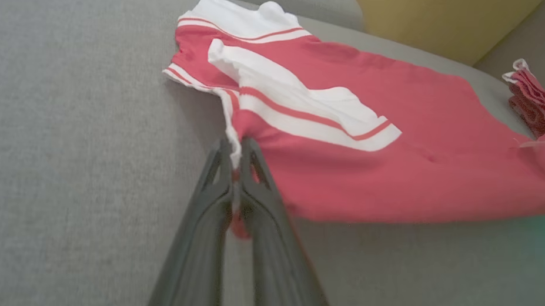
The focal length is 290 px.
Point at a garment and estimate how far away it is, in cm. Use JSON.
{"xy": [389, 151], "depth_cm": 20.9}
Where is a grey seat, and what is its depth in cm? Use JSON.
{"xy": [34, 140], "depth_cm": 16.5}
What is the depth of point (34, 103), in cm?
18.0
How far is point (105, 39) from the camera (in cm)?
24.0
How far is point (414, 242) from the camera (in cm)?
20.7
